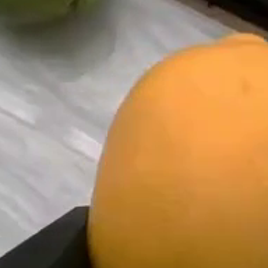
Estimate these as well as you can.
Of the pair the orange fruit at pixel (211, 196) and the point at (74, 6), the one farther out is the point at (74, 6).
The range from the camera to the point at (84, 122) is 14.7 cm.
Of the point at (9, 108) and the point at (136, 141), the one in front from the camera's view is the point at (136, 141).
